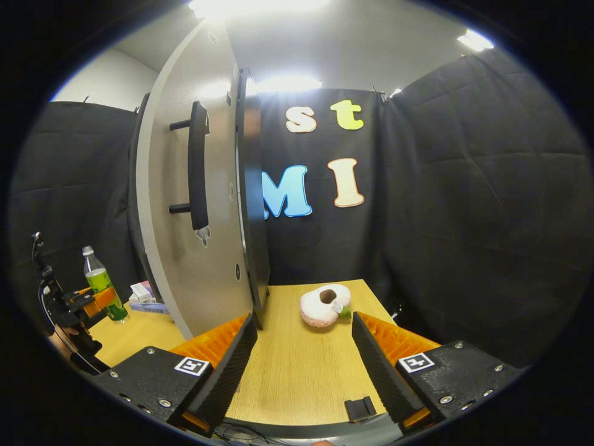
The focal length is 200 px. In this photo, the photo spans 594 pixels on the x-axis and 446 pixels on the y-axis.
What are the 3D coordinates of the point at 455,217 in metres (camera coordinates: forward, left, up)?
(0.598, -0.631, 0.032)

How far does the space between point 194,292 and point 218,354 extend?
130 mm

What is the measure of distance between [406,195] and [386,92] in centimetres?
95.0

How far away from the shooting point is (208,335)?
100 mm

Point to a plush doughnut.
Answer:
(325, 305)

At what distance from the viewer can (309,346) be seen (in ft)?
1.63

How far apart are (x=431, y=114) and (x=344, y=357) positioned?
1.16 m

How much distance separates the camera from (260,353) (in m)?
0.48

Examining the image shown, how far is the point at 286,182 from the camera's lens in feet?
3.20

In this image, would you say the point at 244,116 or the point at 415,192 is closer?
the point at 244,116

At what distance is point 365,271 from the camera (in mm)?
974

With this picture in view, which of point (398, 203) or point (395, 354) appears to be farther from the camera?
point (398, 203)

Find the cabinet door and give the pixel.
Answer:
(171, 235)

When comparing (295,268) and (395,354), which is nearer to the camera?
(395,354)

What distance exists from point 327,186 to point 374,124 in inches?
21.96

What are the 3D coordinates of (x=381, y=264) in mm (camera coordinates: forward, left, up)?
(965, -454, -250)

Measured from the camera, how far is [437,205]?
679 mm

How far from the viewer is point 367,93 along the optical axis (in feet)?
3.27

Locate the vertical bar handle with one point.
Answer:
[197,167]

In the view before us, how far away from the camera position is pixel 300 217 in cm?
97.6
